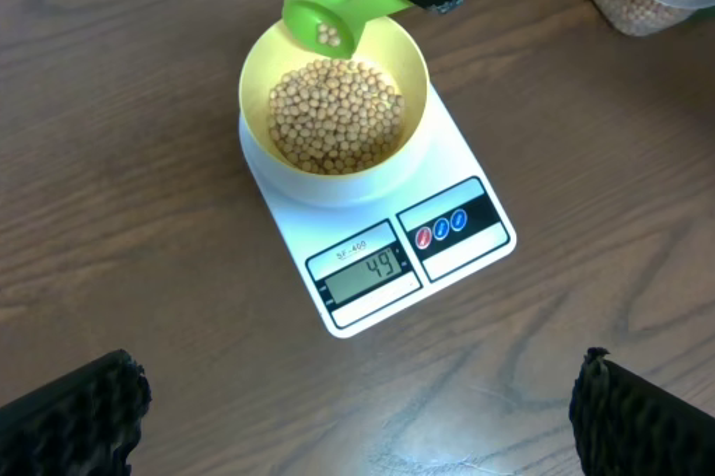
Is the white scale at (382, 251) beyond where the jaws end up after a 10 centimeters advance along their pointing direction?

yes

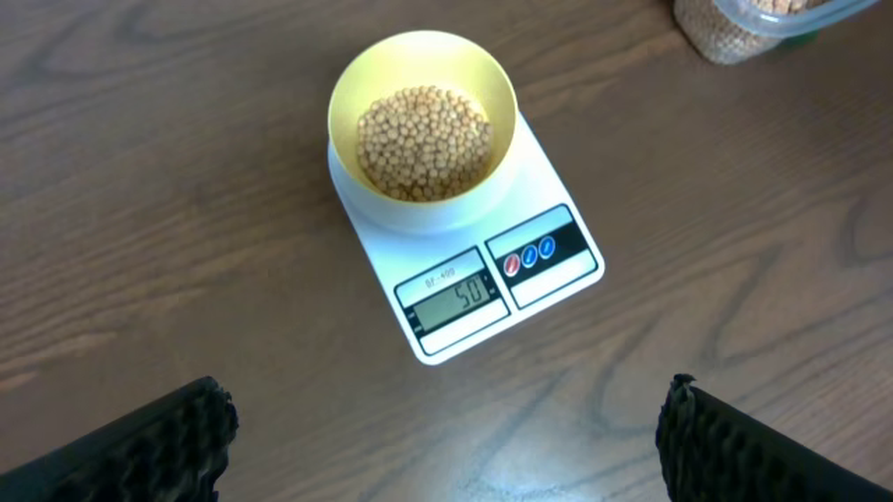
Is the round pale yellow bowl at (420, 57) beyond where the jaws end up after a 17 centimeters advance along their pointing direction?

yes

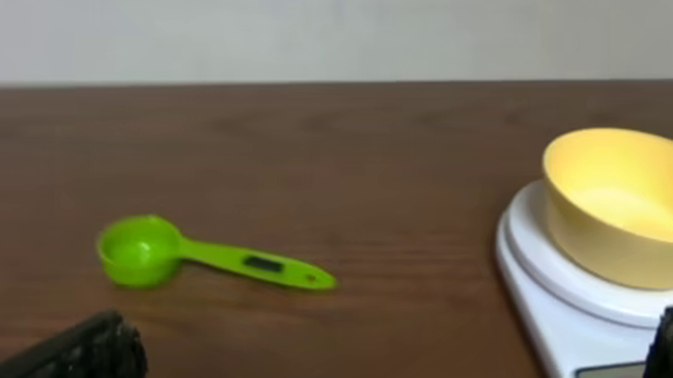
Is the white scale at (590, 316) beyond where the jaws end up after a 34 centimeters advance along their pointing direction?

no

